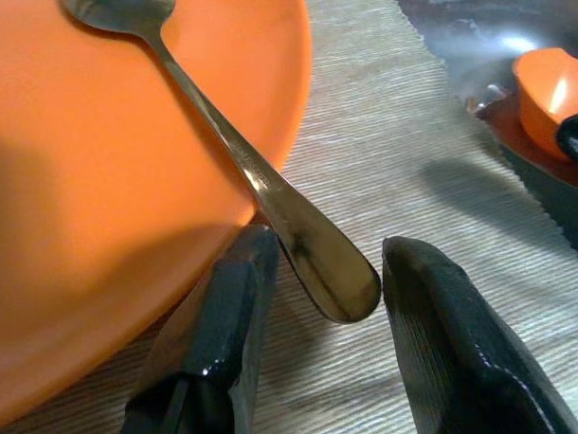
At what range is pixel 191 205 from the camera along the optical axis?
117 mm

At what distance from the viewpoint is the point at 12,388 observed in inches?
3.31

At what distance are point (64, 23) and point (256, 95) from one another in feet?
0.28

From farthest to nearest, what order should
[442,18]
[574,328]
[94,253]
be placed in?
1. [442,18]
2. [574,328]
3. [94,253]

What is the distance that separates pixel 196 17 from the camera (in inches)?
6.48

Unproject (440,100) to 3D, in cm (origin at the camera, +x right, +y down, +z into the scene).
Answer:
(6.9, -5.3, 17.3)

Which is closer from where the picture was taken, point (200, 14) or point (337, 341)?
point (337, 341)

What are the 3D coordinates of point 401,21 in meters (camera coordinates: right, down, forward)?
(0.059, -0.104, 0.200)

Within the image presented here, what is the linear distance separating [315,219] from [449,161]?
75 mm

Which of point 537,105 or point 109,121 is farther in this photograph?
point 537,105

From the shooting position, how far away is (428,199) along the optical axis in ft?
0.48

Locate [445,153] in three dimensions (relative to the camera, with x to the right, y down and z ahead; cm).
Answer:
(6.5, -2.6, 15.8)

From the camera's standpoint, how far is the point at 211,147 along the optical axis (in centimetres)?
12.8

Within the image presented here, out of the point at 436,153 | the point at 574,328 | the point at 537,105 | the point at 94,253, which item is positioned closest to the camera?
the point at 94,253

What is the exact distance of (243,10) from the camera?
0.564 ft

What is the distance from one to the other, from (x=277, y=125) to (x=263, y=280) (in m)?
0.07

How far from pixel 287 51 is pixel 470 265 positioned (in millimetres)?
112

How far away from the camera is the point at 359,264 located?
10.8cm

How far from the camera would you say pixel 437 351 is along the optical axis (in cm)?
6.6

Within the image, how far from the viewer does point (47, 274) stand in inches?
4.08

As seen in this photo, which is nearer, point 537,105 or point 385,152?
point 385,152

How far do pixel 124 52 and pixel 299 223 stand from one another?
0.332ft
